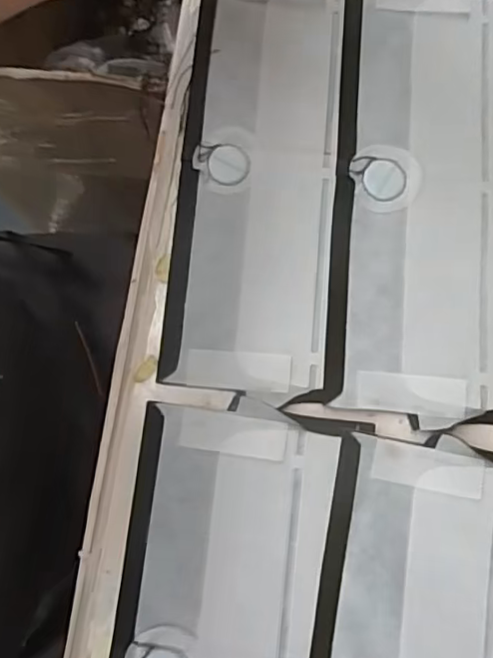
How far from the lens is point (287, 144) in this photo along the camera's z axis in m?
0.31

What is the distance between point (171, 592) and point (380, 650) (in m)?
0.10

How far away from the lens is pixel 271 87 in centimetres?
31.6

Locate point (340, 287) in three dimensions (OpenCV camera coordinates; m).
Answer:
(0.047, -0.021, 0.295)

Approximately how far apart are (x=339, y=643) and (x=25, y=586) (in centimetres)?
19.2

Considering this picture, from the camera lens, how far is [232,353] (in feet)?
0.94

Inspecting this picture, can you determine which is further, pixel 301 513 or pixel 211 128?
pixel 211 128

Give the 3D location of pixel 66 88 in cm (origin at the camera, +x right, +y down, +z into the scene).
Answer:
(-12.7, -16.9, 42.7)

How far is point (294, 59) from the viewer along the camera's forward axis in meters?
0.32

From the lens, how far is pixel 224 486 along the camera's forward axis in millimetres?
272

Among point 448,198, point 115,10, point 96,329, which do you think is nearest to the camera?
point 448,198

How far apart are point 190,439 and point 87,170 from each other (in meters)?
0.34

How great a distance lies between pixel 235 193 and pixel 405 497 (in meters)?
0.17

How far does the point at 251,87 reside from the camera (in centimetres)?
31.5

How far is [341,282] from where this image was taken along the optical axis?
0.967 ft

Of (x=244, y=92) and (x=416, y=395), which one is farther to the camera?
(x=244, y=92)

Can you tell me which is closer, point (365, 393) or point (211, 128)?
point (365, 393)

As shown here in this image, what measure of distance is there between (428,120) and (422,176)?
0.096 feet

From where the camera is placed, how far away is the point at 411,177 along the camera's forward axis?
300mm

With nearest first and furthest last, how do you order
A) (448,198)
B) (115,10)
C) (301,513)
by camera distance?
1. (301,513)
2. (448,198)
3. (115,10)

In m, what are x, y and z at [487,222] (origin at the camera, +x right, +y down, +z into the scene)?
(0.120, -0.053, 0.294)

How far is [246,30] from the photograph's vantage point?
0.33 m

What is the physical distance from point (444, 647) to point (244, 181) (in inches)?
9.33
